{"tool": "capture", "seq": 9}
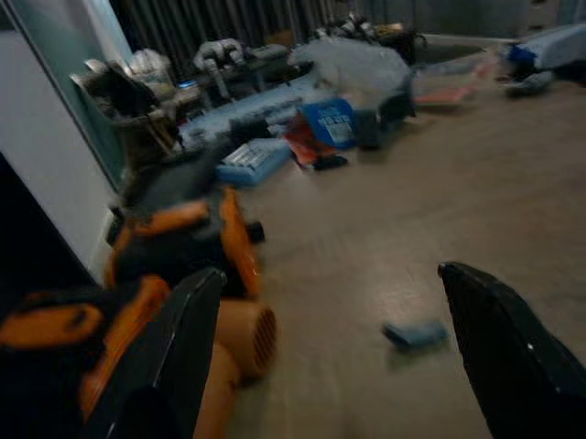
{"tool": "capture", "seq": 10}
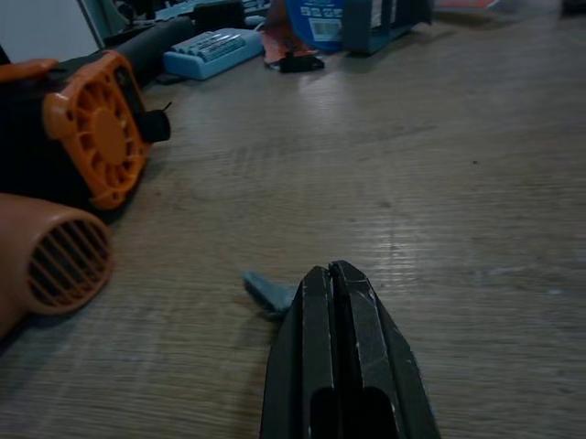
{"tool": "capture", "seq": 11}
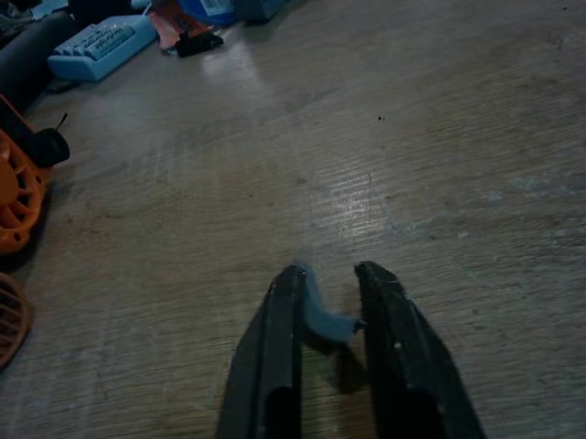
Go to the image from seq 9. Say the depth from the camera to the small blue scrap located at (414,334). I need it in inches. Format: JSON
{"result_in": 8.5}

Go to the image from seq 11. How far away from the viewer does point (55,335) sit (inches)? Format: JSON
{"result_in": 5.5}

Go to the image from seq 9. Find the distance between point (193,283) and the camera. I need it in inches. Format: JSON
{"result_in": 3.7}

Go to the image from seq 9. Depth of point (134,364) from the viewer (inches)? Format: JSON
{"result_in": 2.7}

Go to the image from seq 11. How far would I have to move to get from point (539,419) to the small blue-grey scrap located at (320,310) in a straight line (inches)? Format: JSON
{"result_in": 2.3}

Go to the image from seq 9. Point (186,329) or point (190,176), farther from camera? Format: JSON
{"result": "point (190,176)"}

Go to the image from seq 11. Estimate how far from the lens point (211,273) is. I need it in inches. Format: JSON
{"result_in": 5.6}

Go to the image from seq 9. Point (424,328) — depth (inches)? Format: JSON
{"result_in": 8.7}

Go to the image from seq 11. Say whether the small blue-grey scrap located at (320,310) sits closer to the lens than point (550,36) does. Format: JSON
{"result": true}

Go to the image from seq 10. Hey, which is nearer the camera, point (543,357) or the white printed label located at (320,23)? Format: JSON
{"result": "point (543,357)"}

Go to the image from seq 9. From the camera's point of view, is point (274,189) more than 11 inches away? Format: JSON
{"result": true}

